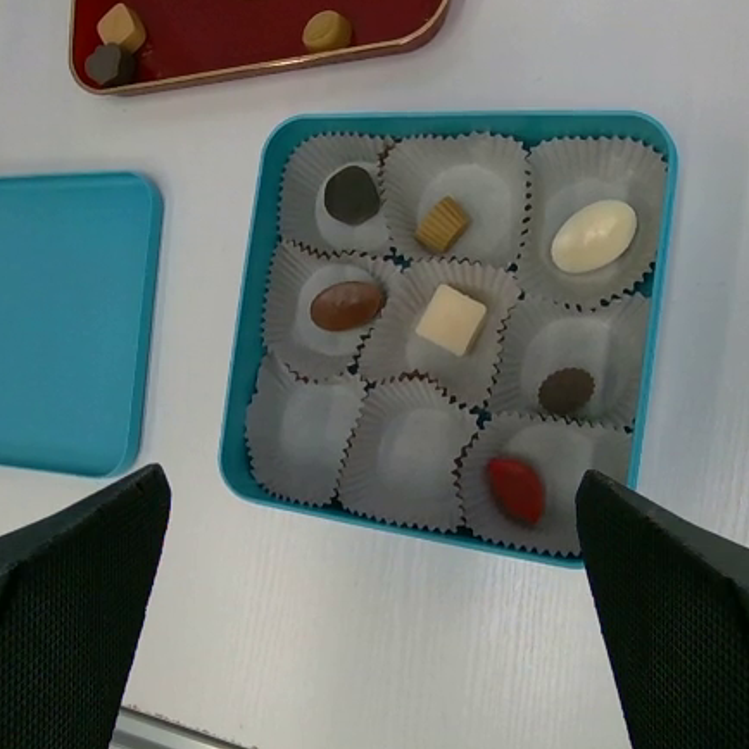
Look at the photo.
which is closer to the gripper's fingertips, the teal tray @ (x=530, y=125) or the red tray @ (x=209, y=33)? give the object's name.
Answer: the teal tray
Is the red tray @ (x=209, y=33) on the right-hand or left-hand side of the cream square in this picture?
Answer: left
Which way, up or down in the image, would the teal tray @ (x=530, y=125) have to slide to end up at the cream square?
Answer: down
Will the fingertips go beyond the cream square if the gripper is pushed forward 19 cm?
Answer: yes
